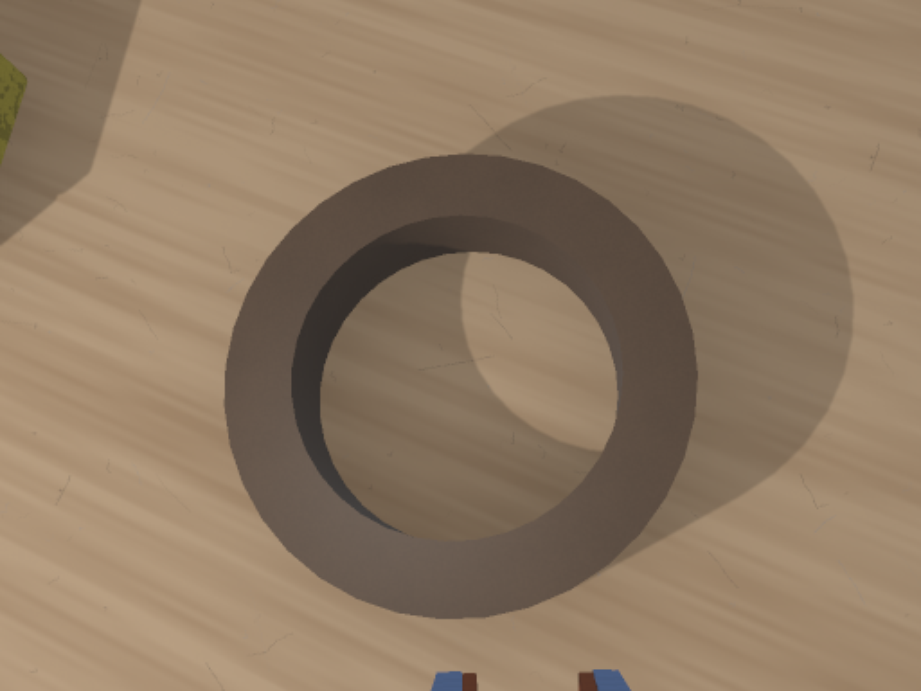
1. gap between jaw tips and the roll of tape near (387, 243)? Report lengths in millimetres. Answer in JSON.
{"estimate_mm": 118}
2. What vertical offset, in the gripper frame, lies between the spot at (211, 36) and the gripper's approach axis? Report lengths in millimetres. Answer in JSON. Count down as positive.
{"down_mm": -106}
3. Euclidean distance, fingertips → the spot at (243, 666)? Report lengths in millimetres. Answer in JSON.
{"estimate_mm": 107}
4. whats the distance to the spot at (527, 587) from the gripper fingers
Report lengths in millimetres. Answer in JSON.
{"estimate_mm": 56}
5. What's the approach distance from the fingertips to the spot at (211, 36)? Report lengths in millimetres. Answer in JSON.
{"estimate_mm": 162}
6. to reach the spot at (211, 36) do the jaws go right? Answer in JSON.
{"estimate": false}
